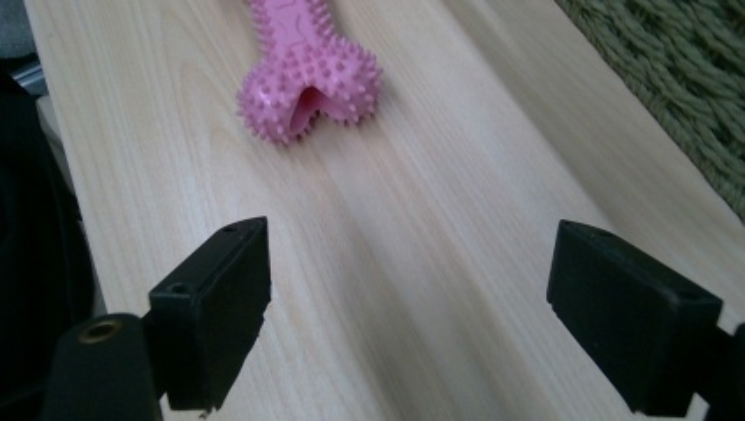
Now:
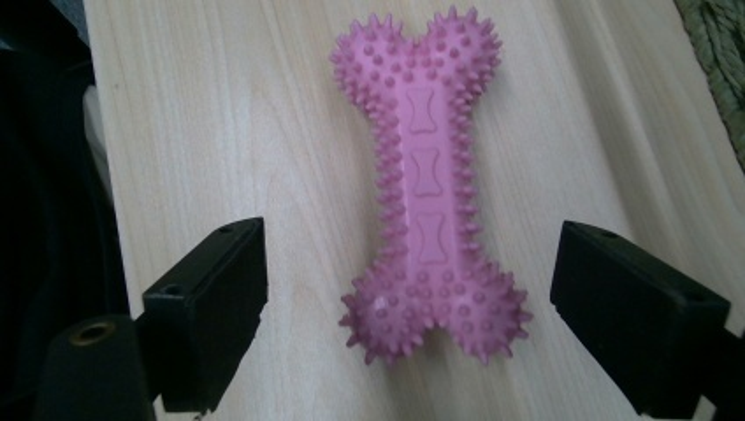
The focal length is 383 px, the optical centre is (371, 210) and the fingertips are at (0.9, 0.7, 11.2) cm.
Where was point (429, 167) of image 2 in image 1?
out of view
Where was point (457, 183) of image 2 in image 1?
out of view
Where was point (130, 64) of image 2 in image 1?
[60, 16]
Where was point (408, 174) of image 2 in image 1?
out of view
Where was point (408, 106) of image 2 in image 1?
out of view
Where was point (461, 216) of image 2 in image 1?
[313, 13]
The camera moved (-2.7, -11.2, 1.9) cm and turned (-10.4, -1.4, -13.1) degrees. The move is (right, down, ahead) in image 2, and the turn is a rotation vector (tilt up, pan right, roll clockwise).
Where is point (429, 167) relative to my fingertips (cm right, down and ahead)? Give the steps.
Match in image 1: out of view, so can't triangulate
Depth ~ 12.1 cm
Right of the camera = (x - centre x) * depth / focal length = (429 - 371) * 12.1 / 383 = 1.8 cm
Down from the camera = (y - centre y) * depth / focal length = (167 - 210) * 12.1 / 383 = -1.4 cm
From the fingertips = (right, down, depth) - fingertips = (1.8, -1.4, 12.1) - (0.9, 0.7, 11.2) = (0.9, -2.1, 0.9) cm
Between the fingers? maybe
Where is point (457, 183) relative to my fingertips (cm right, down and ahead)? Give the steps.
Match in image 1: out of view, so can't triangulate
Depth ~ 12.1 cm
Right of the camera = (x - centre x) * depth / focal length = (457 - 371) * 12.1 / 383 = 2.7 cm
Down from the camera = (y - centre y) * depth / focal length = (183 - 210) * 12.1 / 383 = -0.9 cm
From the fingertips = (right, down, depth) - fingertips = (2.7, -0.9, 12.1) - (0.9, 0.7, 11.2) = (1.8, -1.6, 0.9) cm
Between the fingers? maybe
